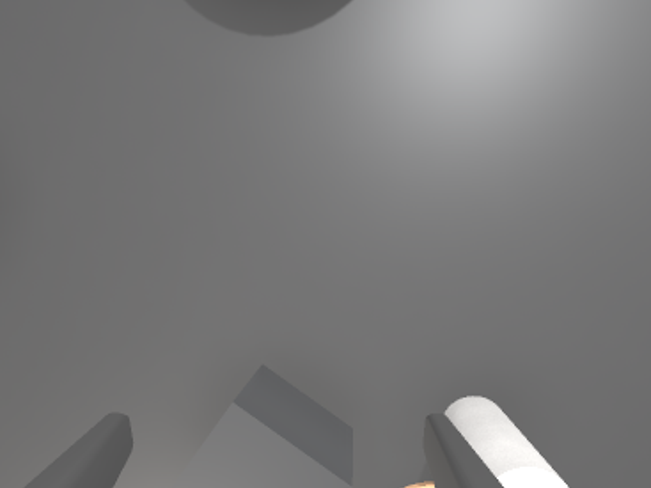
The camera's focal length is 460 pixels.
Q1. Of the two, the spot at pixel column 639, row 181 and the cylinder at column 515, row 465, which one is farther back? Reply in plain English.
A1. Depth comparison of the spot at pixel column 639, row 181 and the cylinder at column 515, row 465: the farther is the spot at pixel column 639, row 181.

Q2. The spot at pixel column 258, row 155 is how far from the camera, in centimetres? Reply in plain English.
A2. From the look of it, the spot at pixel column 258, row 155 is 25.2 cm from the camera.

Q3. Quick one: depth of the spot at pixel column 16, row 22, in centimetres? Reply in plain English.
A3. Relative to the camera, the spot at pixel column 16, row 22 sits at a depth of 26.0 cm.

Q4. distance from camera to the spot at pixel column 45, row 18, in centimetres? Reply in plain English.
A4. In camera coordinates, the spot at pixel column 45, row 18 has a depth of 25.9 cm.

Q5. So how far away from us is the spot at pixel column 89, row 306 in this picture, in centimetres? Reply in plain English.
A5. The z-distance from the camera to the spot at pixel column 89, row 306 is 25.7 cm.

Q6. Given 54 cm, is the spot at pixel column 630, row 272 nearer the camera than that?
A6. Yes.

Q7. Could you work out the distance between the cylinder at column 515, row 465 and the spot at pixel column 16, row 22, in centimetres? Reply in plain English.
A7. Measured in 3D, the distance from the cylinder at column 515, row 465 to the spot at pixel column 16, row 22 is 32.3 cm.

